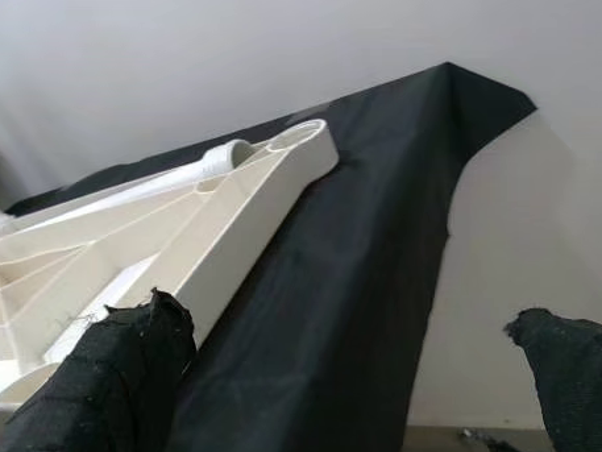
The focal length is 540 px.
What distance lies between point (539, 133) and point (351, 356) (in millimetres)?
437

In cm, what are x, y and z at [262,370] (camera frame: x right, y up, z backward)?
(-1.9, -7.4, -27.1)

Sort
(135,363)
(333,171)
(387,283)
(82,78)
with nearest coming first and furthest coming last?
(135,363)
(387,283)
(333,171)
(82,78)

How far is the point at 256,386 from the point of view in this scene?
0.263m

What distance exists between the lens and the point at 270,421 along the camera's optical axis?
23.8cm

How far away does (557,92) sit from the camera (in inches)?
22.26

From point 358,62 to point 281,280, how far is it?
374mm

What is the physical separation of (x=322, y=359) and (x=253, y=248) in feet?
0.449

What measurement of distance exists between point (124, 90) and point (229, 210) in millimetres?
488

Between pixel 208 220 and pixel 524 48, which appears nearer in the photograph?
pixel 208 220

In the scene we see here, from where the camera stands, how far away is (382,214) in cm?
36.4

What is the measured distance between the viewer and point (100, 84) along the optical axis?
0.824 meters

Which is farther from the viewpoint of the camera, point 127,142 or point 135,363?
point 127,142

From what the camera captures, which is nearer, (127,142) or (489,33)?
(489,33)

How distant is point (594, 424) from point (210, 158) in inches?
17.28

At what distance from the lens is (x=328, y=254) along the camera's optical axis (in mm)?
343

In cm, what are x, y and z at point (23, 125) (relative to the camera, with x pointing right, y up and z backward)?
(-46.5, 16.6, -92.5)

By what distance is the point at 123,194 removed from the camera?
560 millimetres

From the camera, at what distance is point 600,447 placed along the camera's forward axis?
7.4 cm

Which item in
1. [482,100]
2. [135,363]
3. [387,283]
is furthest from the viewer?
[482,100]

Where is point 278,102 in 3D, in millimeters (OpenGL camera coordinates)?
(-29, 159, -711)

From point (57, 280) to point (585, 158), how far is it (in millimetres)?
550

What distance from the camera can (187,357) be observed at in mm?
101
